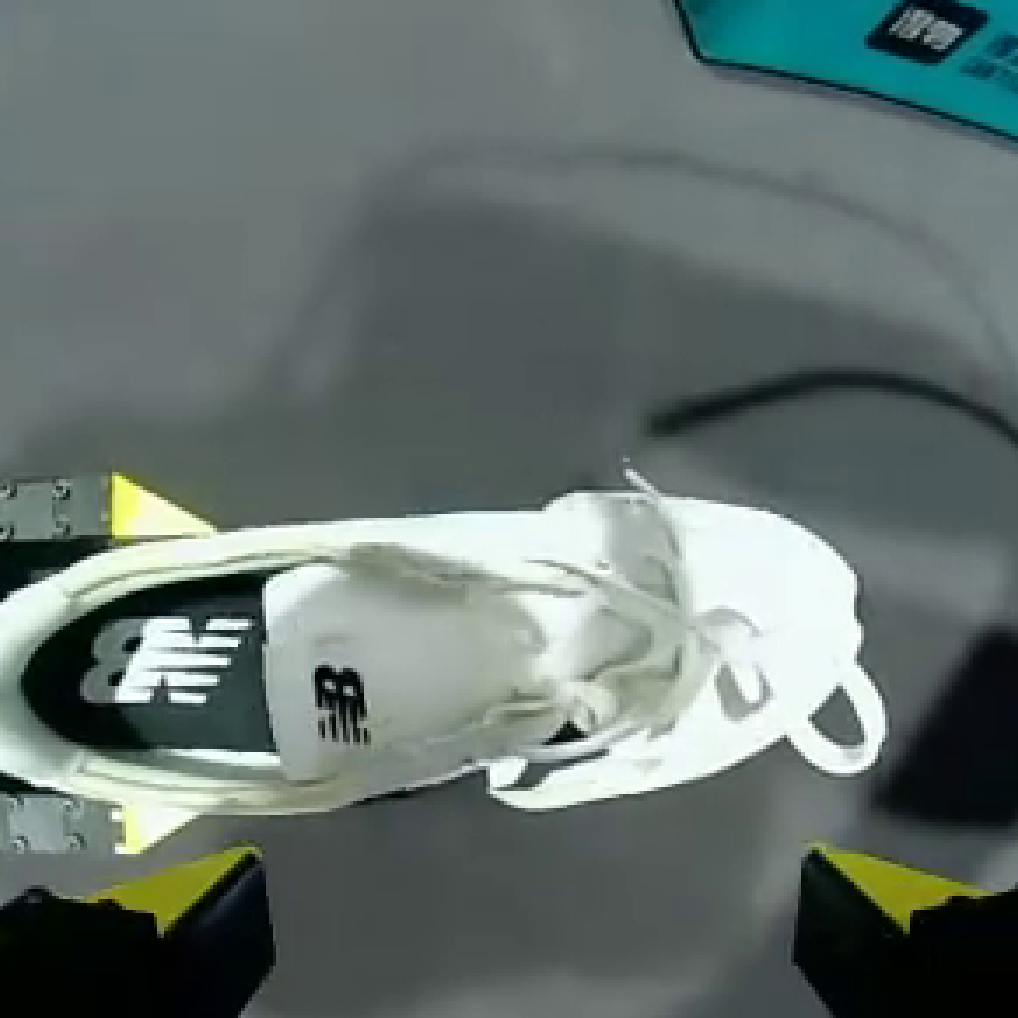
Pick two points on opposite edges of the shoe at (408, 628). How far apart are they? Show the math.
Physical size ≈ 6.6 cm
Edges: (396, 518), (426, 786)
Size in the image = √((426 − 396)² + (786 − 518)²) = 270 px
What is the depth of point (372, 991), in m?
0.268
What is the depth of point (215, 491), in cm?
26.1
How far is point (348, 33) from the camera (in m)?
0.269
